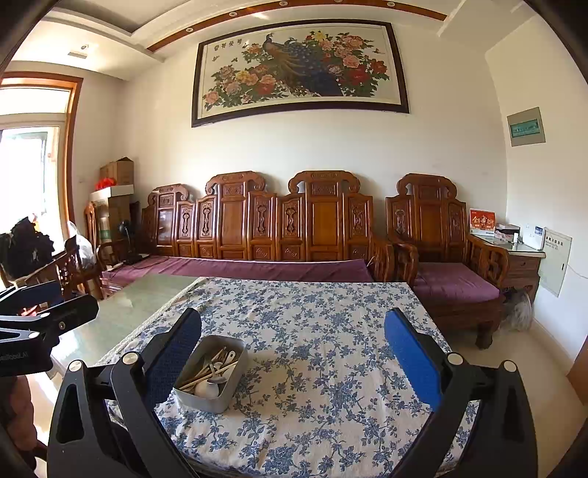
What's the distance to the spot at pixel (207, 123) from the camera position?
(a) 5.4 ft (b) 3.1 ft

a

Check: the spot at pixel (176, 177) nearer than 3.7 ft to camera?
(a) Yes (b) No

b

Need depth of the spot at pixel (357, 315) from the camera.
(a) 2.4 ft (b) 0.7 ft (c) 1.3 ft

a

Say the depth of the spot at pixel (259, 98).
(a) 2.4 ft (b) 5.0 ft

b

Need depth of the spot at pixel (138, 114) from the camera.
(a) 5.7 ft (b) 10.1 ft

a

